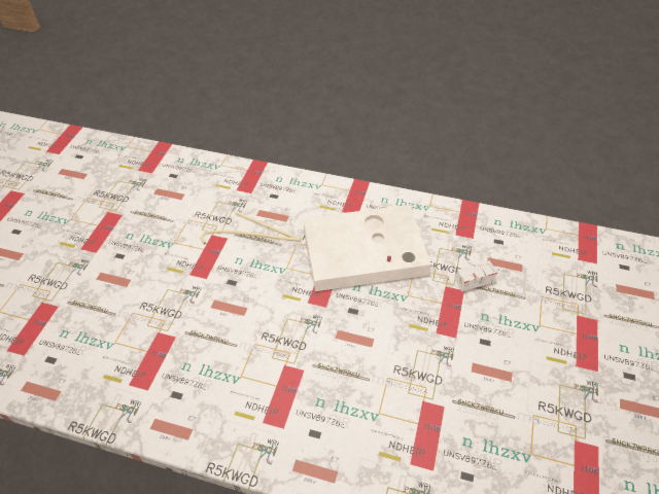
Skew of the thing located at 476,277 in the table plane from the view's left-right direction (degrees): 19
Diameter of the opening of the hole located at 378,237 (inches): 0.9
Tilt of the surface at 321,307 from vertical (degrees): 90
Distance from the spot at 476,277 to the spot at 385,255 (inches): 6.5
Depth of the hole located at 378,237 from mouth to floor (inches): 0.4
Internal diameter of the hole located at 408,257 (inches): 1.0
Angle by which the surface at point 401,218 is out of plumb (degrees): 90
